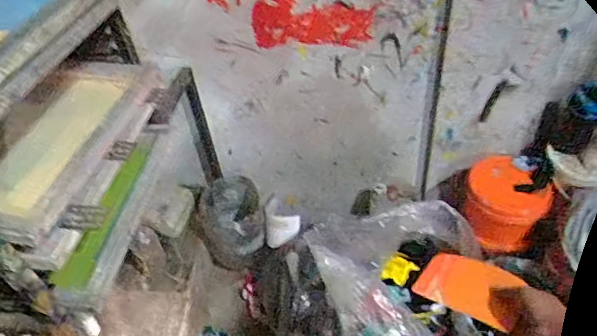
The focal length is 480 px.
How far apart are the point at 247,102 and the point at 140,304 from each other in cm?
76.2

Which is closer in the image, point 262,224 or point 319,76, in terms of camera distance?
point 319,76

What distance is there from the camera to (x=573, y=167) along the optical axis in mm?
1243

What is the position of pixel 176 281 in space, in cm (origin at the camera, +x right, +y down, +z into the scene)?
(-42.4, 39.5, 169.0)

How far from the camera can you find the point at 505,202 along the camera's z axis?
1.301m

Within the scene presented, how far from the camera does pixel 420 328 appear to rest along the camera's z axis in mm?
1254

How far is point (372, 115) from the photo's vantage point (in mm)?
1498

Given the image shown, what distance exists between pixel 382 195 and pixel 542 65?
2.118 feet

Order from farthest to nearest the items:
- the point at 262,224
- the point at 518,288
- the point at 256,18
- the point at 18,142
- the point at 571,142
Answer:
the point at 262,224 > the point at 256,18 > the point at 571,142 > the point at 18,142 > the point at 518,288

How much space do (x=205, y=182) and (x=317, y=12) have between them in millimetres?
787

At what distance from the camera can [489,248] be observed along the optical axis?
4.430ft

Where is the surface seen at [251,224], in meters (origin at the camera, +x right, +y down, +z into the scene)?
(-0.158, 0.193, 1.642)

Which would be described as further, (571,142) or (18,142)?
(571,142)

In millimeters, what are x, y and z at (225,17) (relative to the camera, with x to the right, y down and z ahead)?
(-210, -435, 1400)

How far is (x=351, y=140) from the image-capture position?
1590 mm

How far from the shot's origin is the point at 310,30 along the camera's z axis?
137.6 centimetres

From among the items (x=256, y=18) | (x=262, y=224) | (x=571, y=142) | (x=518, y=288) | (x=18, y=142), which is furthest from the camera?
(x=262, y=224)

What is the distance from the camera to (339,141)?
5.285 ft

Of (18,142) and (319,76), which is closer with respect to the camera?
(18,142)

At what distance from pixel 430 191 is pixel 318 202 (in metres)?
0.414

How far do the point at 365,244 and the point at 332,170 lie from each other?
40.4 cm

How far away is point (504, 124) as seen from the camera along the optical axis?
1359 millimetres

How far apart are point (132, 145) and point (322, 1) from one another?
642 mm
